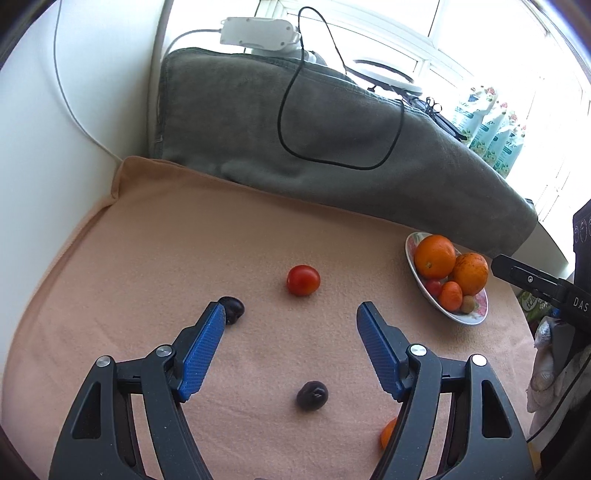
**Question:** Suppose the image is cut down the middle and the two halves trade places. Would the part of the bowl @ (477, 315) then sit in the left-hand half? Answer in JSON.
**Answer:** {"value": "yes"}

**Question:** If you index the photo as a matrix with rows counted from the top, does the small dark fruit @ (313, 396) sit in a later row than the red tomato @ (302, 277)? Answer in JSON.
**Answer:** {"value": "yes"}

